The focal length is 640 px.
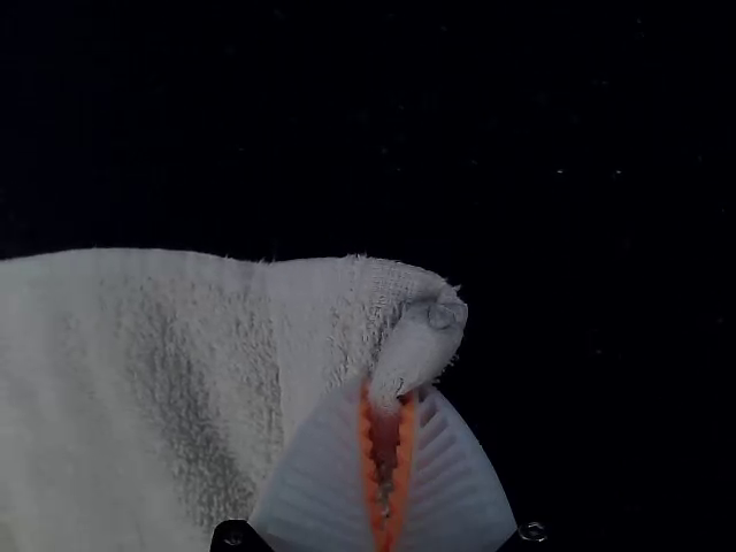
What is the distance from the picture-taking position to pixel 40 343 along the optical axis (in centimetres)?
18.7

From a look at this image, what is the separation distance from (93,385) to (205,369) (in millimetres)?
47

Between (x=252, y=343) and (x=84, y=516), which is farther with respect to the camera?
(x=84, y=516)

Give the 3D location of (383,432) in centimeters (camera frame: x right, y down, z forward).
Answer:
(0.1, 2.9, 12.3)

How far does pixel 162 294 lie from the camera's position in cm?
16.5

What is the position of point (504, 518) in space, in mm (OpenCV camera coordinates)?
(22, 40, 101)

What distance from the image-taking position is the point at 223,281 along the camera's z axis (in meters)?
0.156

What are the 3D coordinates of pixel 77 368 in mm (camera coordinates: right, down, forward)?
(-95, 26, 179)

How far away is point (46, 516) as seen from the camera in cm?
19.1

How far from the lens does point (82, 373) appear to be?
179mm

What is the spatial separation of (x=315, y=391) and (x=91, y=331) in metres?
0.083

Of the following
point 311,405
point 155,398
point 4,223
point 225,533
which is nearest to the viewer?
point 225,533

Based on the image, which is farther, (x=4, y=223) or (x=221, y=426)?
(x=4, y=223)

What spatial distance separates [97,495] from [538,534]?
146 millimetres

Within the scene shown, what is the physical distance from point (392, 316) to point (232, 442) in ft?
0.182

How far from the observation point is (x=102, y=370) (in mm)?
175

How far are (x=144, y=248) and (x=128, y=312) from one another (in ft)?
0.062

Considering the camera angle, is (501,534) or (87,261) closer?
(501,534)

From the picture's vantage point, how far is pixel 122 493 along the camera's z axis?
173 mm

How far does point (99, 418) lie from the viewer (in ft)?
0.578

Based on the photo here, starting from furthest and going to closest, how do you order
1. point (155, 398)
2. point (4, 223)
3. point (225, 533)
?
point (4, 223), point (155, 398), point (225, 533)

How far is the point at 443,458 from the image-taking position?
0.367 ft

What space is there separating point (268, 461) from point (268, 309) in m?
0.037
